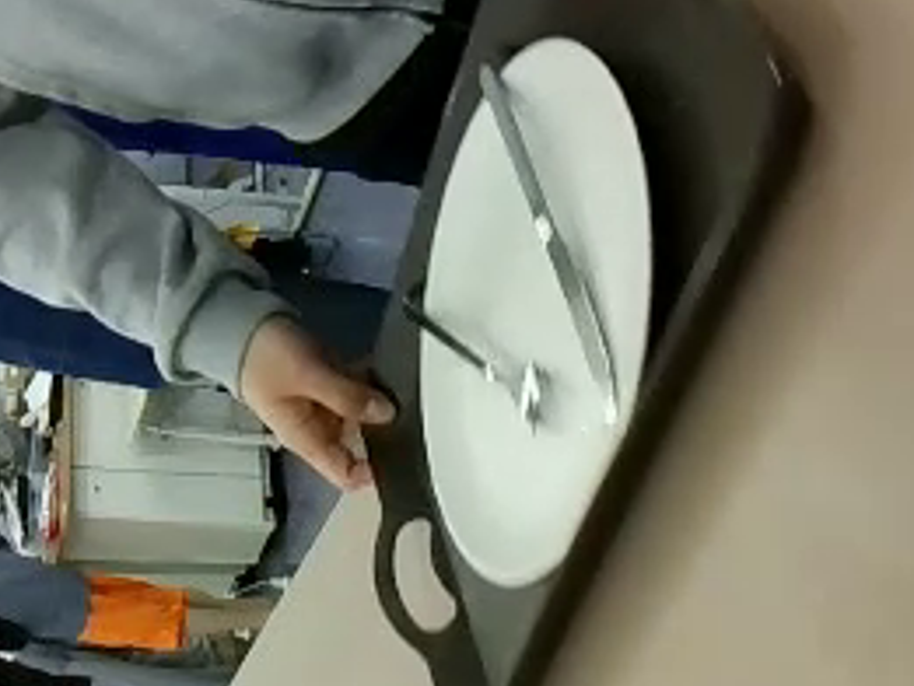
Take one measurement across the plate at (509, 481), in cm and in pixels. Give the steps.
Physical size ≈ 25.3 cm
Edge pixels: (496, 581), (573, 44)
Size in the image = √((573 − 496)² + (581 − 44)²) = 542 px
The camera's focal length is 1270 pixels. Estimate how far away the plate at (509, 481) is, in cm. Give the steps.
Depth = focal length × physical size ÷ size in the image = 1270 × 25.3 ÷ 542 = 59.3 cm
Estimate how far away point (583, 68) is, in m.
0.505
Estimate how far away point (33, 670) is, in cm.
453.5
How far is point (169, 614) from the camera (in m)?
4.389
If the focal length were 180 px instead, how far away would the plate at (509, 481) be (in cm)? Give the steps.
Depth = focal length × physical size ÷ size in the image = 180 × 25.3 ÷ 542 = 8.4 cm
